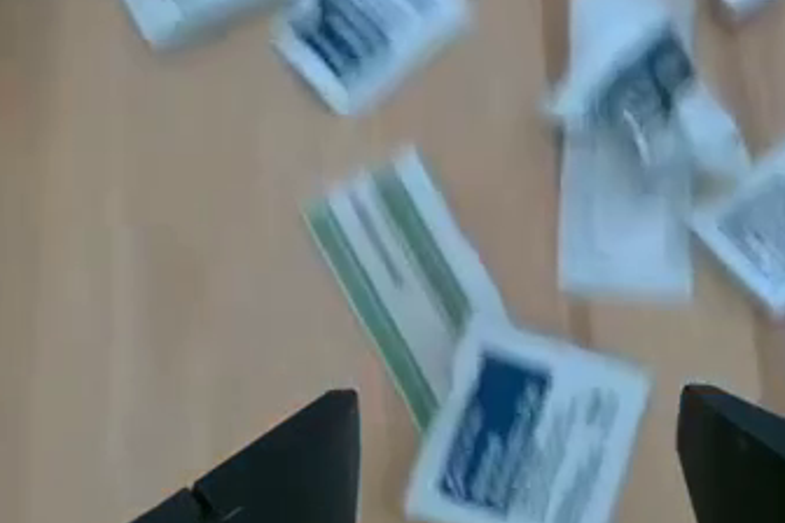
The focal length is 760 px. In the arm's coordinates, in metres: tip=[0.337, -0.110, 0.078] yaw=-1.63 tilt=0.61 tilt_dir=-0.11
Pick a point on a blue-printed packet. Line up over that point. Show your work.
Blue-printed packet: pixel (524, 435)
Where the gripper would land: (475, 442)
Error right in the picture: about 0.012 m
Error up in the picture: about 0.002 m
Picture right, in the arm's axes = (cos(yaw), sin(yaw)) = (cos(-1.63), sin(-1.63)) = (-0.059, -0.998)
Picture up, in the arm's axes = (-sin(yaw), cos(yaw)) = (0.998, -0.059)
Move = error right * picture right + error up * picture up = 0.012 * (-0.059, -0.998) + 0.002 * (0.998, -0.059) = (0.001, -0.012) m
Target = tip + move = (0.337, -0.110) + (0.001, -0.012) = (0.338, -0.122) m
Distance to move = sqrt(0.001^2 + (-0.012)^2) = 0.012 m
Lined up before the move (within 0.02 m)? 0.012 < 0.02, so yes
